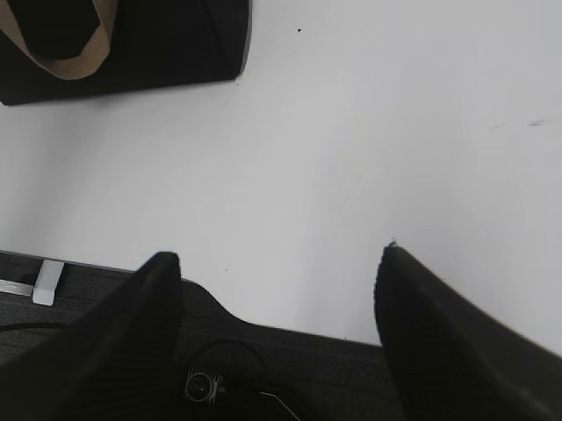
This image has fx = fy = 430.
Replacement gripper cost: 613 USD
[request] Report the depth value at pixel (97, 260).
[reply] About 36.0 centimetres.
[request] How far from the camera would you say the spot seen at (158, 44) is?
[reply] Maybe 35.5 centimetres.
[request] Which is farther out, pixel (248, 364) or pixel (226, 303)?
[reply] That's pixel (248, 364).
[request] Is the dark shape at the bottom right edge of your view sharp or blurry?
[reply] Blurry and out of focus
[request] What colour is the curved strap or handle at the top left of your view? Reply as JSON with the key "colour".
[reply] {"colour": "brown"}
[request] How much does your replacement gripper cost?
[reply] 613 USD
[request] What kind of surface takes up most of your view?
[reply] A smooth, flat, pale surface with a few small marks on it takes up most of the view.
